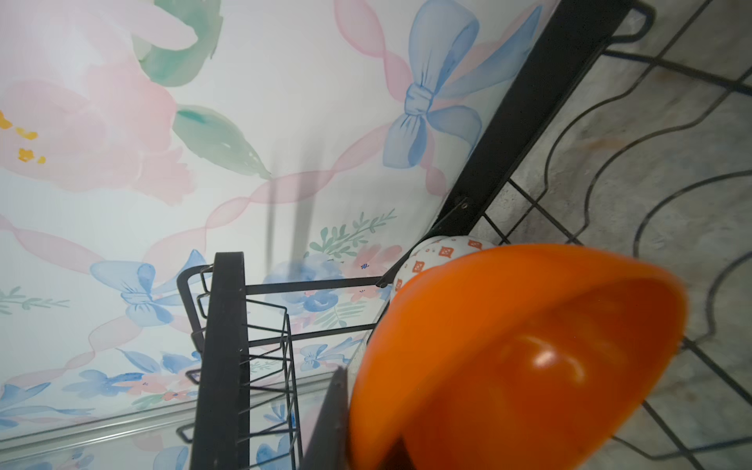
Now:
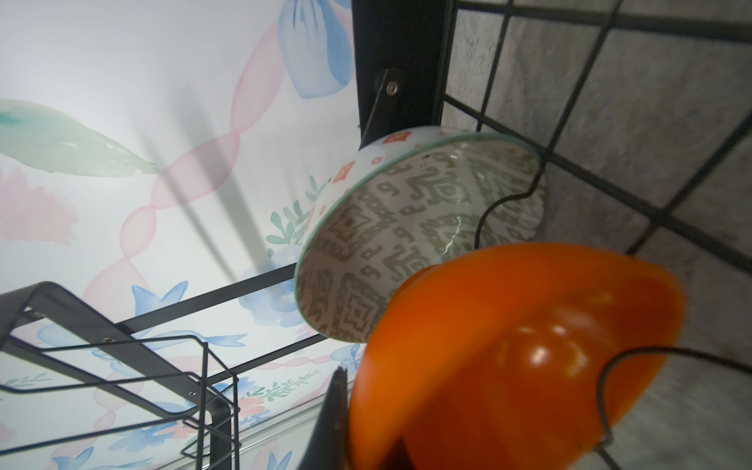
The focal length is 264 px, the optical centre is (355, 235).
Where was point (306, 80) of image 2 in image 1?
[391, 156]
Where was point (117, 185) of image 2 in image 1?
[236, 179]
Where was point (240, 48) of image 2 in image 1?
[364, 128]
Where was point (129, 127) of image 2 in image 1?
[270, 147]
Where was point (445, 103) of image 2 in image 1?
[483, 217]
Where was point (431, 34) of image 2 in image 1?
[490, 187]
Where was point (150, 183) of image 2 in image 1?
[259, 184]
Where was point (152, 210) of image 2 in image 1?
[248, 201]
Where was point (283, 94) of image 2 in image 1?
[374, 159]
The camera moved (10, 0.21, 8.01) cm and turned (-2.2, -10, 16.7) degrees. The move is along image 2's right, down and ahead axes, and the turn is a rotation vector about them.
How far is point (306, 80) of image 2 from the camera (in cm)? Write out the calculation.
Same point in image 1: (391, 156)
Lens distortion: small, but non-square pixels can throw off triangulation
Depth by eye ≈ 20.1 cm
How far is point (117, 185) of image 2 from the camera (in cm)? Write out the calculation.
Same point in image 1: (236, 179)
Lens distortion: small
Corrected for the turn = (236, 179) rotated by (2.2, 10, -16.7) degrees = (275, 201)
Shift in x = 275 − 117 = 158 px
Pixels from centre = 275 − 355 = -80 px
Depth = (focal length × move right − pixels from centre × move ahead) / shift = (264 × 10 − (-80) × 8.01) / 158 = (2640 − (-640.8)) / 158 = 3280.8 / 158 = 20.8 cm
